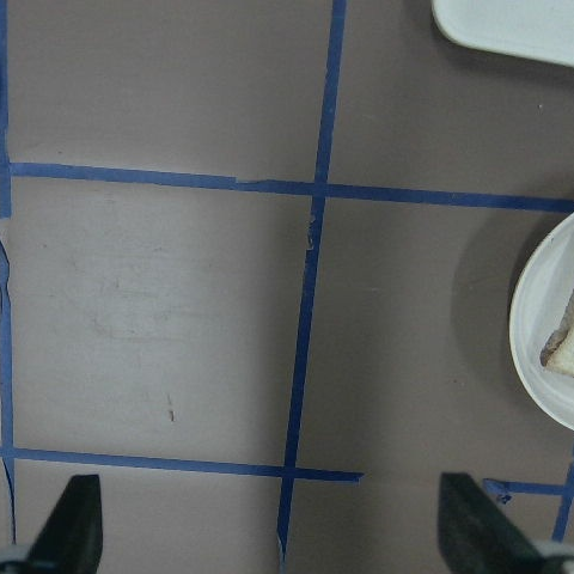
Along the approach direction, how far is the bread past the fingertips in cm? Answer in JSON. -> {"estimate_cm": 26.2}
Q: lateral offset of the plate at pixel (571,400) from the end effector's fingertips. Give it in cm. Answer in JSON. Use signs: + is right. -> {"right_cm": 26.4}
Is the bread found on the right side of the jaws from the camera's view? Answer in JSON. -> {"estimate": true}
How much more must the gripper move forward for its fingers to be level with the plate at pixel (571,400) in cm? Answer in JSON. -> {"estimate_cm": 27.7}
